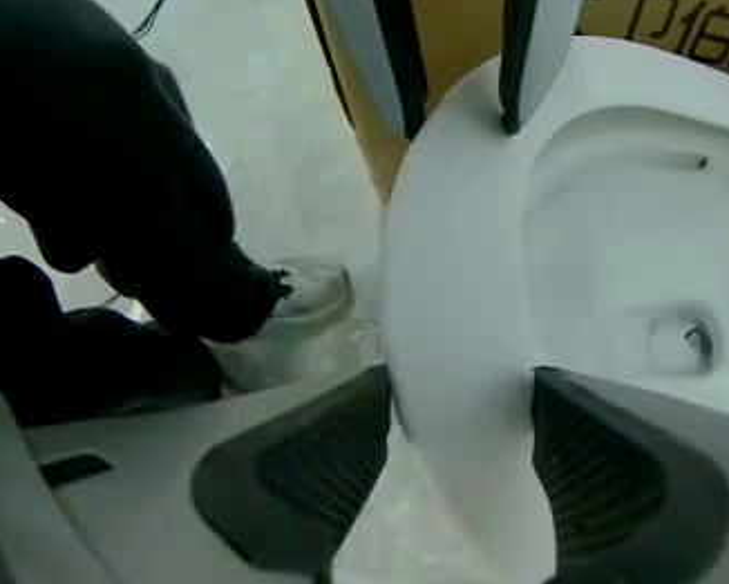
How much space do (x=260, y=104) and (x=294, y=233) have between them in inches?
18.50

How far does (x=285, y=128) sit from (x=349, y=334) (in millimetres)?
566

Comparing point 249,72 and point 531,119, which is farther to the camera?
point 249,72

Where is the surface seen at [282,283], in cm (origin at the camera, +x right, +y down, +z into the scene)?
(-14.3, -1.3, 61.9)

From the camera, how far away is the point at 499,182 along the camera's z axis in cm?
11.5

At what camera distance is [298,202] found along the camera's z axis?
74.2 centimetres

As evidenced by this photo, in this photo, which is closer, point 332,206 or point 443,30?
point 443,30

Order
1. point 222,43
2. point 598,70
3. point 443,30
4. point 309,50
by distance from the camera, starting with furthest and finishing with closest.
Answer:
point 222,43, point 309,50, point 443,30, point 598,70

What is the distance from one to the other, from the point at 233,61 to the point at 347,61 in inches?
38.14

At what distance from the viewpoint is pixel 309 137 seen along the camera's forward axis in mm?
793

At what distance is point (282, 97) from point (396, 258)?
37.74 inches

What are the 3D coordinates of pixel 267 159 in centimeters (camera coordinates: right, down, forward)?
(-25.3, -31.1, 81.2)

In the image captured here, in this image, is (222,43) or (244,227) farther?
(222,43)

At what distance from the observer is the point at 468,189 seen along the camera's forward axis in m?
0.12

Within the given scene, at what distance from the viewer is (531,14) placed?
0.08m

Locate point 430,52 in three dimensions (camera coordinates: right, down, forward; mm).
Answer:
(60, -257, 302)

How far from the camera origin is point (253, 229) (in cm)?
75.9

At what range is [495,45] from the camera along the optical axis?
26.9 centimetres

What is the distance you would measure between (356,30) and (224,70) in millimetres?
1219

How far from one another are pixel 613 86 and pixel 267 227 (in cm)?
72.5

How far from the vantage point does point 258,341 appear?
65.1 cm

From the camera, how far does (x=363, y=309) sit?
0.62 metres

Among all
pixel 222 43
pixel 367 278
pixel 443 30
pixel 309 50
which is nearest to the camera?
pixel 443 30
